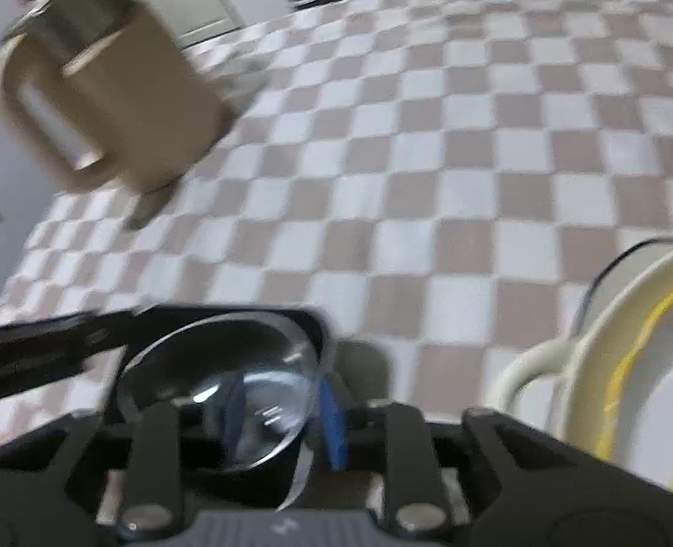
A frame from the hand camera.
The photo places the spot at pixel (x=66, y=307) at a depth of 0.38 metres.
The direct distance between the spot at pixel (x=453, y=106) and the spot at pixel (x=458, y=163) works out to 0.06 metres.
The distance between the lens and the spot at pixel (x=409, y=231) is 0.28 metres.
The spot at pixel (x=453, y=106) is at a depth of 0.32 metres.
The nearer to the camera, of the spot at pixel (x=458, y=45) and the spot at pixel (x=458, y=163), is the spot at pixel (x=458, y=163).
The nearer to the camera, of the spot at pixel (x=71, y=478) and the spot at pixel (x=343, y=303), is the spot at pixel (x=71, y=478).
